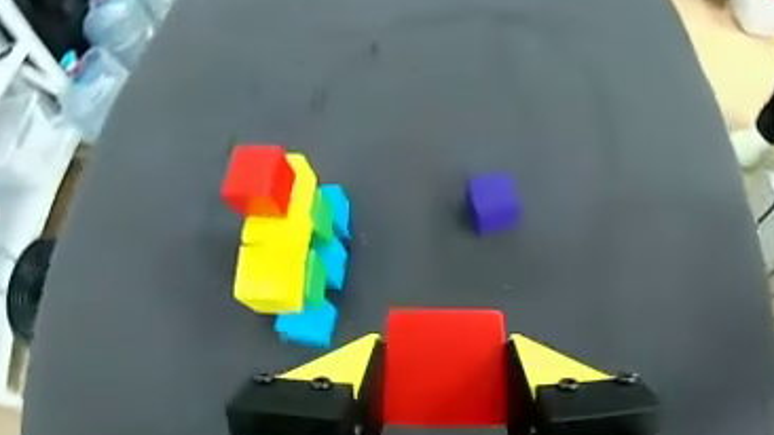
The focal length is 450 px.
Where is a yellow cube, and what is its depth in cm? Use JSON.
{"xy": [269, 269], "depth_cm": 22.9}
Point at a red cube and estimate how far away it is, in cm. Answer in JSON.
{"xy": [256, 188], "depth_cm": 22.1}
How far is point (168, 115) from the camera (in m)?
0.423
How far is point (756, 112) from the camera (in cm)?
128.5
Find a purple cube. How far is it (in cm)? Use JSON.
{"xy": [491, 195], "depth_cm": 30.9}
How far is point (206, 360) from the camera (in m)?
0.284
